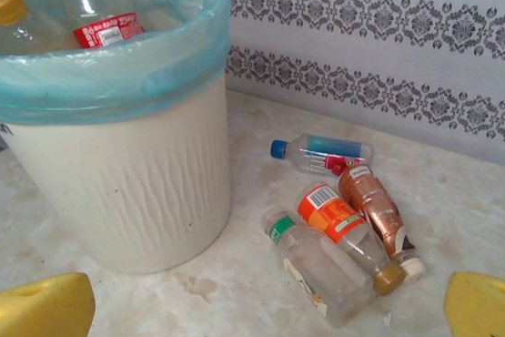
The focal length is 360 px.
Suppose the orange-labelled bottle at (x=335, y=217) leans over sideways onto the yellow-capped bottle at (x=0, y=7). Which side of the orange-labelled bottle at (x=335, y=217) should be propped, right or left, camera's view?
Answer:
left
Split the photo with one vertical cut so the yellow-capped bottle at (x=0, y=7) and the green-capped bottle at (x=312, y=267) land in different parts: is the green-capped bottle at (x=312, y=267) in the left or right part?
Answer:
right
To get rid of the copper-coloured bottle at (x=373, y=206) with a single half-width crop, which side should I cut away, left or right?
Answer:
right
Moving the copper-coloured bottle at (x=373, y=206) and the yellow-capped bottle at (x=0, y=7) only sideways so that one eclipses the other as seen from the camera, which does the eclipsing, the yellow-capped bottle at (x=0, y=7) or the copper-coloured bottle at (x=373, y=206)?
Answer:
the yellow-capped bottle
